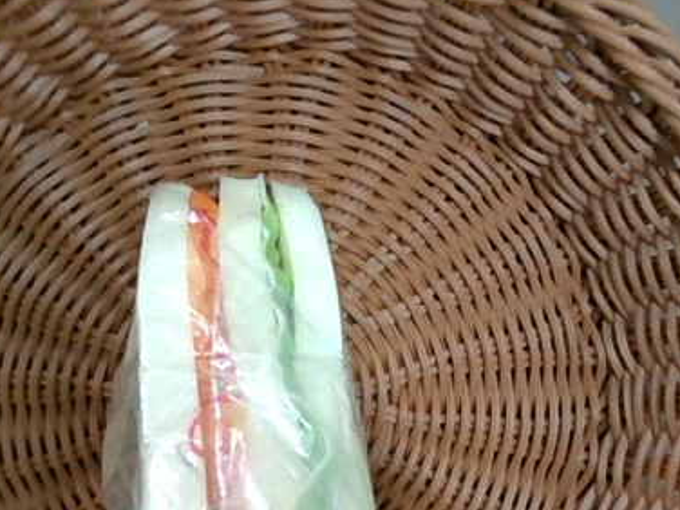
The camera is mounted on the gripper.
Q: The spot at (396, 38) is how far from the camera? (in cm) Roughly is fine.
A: Around 21 cm.
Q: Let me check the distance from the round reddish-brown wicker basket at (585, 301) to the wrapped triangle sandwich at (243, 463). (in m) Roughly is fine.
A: Around 0.13 m.
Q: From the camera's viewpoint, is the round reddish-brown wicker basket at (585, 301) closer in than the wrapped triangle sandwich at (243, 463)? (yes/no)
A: No.
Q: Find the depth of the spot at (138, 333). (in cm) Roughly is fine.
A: Around 16 cm.
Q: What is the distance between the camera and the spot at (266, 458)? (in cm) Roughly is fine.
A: Around 14 cm.
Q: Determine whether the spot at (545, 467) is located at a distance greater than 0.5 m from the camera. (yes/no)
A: No.
